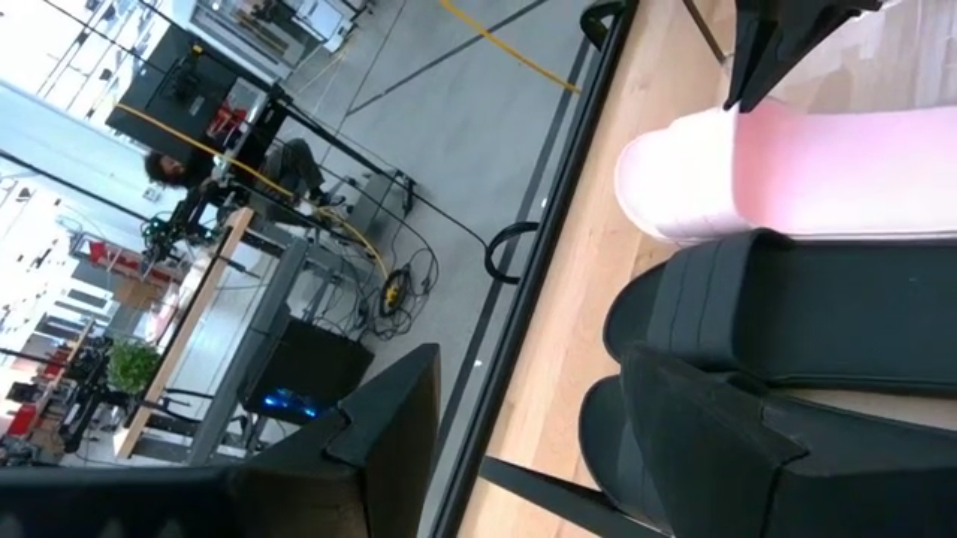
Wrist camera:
(1) Up or down in the image to point at the pink slide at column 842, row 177?
Solution: up
(2) Tell me which way, left or right, the TCP should go for the pink slide.
Solution: right
(3) How far must I push the gripper forward so the fingertips line up with the pink slide? Measure in centimeters.
Solution: 20.5
